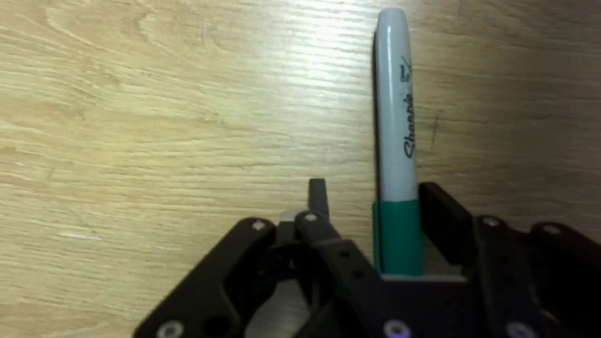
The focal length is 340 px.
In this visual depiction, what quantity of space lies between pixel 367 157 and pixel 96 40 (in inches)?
6.17

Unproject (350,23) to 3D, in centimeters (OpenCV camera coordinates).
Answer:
(2.4, -7.5, 17.6)

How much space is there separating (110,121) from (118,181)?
32 millimetres

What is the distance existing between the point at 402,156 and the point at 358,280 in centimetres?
9.3

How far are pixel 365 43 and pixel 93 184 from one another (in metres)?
0.164

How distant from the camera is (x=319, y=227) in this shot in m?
0.119

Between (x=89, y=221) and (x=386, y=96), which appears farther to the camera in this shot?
(x=89, y=221)

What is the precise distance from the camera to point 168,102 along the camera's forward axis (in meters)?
0.184

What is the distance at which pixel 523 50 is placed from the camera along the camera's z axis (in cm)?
17.2

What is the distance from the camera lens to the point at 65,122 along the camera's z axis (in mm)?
187

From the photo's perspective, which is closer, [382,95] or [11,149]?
[382,95]

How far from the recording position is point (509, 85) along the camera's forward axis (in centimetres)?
17.3

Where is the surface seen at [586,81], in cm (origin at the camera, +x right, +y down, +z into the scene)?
(14.0, -4.4, 17.1)

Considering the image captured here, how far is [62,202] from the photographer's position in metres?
0.189

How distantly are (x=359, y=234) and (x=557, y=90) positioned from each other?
0.122 meters

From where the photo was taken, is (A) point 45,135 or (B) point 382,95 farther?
(A) point 45,135

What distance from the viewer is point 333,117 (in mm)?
179

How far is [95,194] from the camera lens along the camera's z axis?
18.8cm

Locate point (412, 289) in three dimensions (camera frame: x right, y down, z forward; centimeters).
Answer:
(2.9, 3.2, 9.3)

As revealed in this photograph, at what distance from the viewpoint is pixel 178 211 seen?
186 millimetres

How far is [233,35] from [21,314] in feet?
0.637
